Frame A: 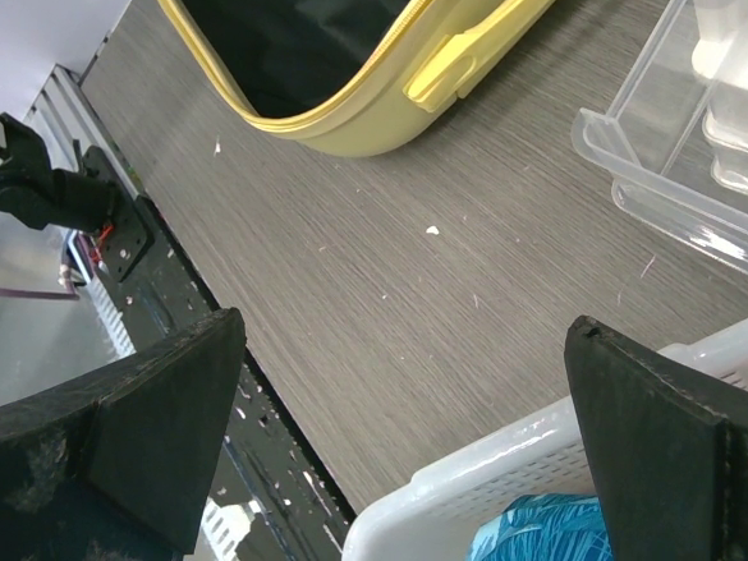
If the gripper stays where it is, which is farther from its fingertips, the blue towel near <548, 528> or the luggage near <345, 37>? the luggage
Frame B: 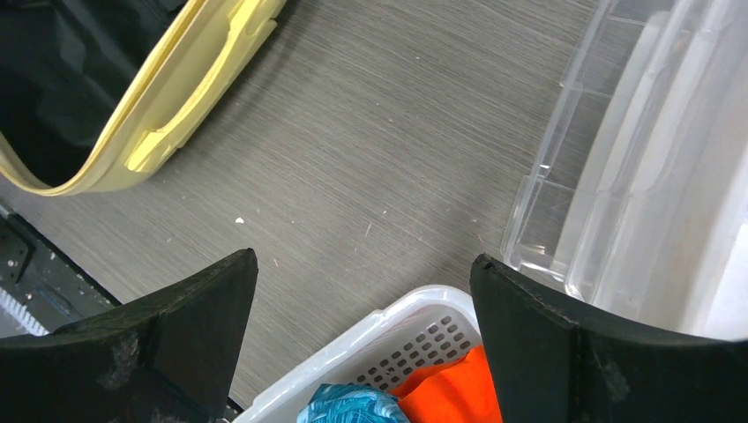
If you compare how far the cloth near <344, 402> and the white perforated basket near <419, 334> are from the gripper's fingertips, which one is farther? the white perforated basket
